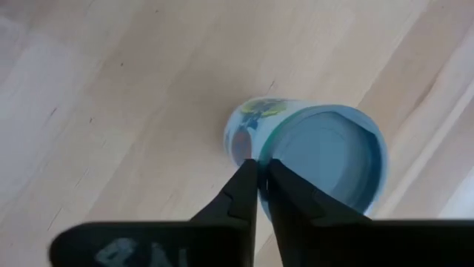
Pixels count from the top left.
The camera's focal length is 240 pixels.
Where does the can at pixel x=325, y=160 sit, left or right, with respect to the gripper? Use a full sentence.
With respect to the fingers, the can at pixel x=325, y=160 is located on the right.
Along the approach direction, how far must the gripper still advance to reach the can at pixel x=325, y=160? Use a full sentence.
The along-axis distance from the fingertips to the can at pixel x=325, y=160 works out to 0.5 inches.
